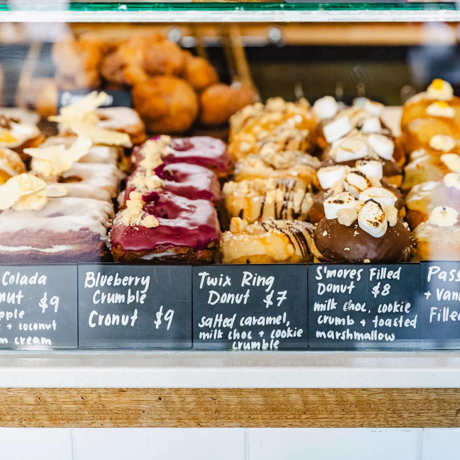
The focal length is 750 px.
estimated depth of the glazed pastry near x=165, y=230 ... 65 centimeters
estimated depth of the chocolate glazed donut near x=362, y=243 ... 63 centimeters
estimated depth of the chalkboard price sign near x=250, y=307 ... 62 centimeters
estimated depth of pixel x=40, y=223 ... 66 centimeters
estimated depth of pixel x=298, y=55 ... 97 centimeters
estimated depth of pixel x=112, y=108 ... 90 centimeters
